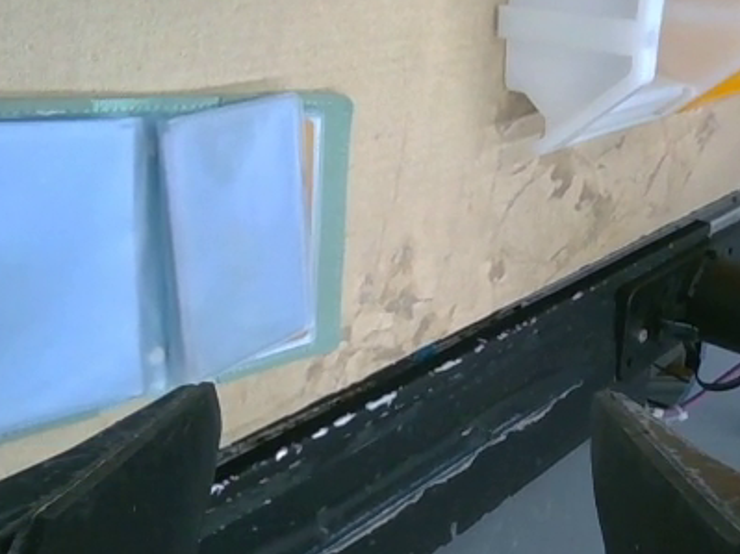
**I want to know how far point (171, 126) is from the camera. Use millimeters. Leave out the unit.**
253

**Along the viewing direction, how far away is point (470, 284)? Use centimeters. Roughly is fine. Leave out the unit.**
40

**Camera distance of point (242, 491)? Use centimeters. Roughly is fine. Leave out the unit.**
33

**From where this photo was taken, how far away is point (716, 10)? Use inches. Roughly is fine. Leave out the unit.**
15

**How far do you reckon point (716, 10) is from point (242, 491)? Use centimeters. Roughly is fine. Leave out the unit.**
32

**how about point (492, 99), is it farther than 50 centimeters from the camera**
No.

